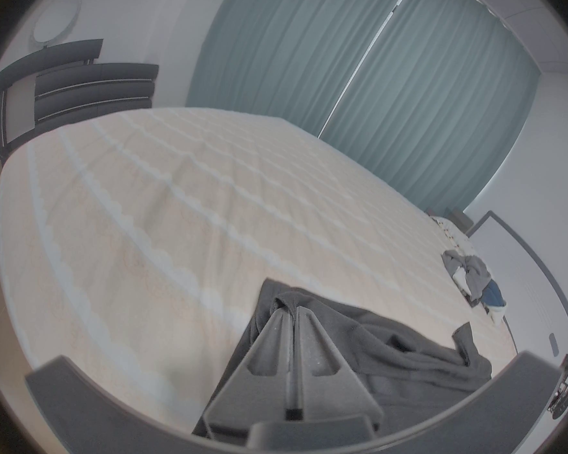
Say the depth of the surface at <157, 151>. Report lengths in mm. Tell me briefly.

Relative to the camera, the surface at <157, 151> sits at a depth of 228 millimeters.

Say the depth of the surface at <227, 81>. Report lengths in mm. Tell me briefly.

Relative to the camera, the surface at <227, 81> sits at a depth of 1327 millimeters.

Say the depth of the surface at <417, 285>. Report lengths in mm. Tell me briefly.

Relative to the camera, the surface at <417, 285> sits at a depth of 273 millimeters.

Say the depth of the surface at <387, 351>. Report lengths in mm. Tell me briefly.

Relative to the camera, the surface at <387, 351> sits at a depth of 127 millimeters.

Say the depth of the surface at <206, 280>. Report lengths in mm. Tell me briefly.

Relative to the camera, the surface at <206, 280> sits at a depth of 135 millimeters.

